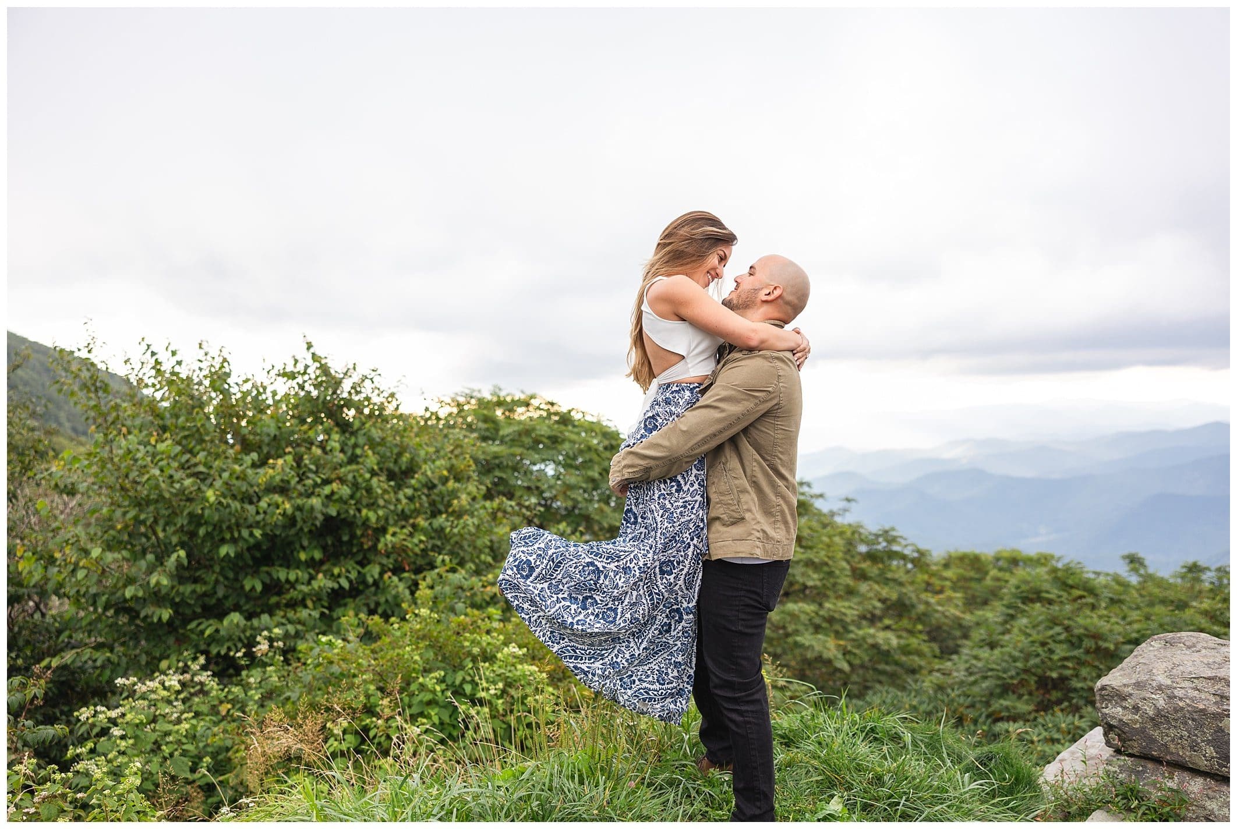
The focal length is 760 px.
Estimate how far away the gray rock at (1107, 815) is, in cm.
332.8
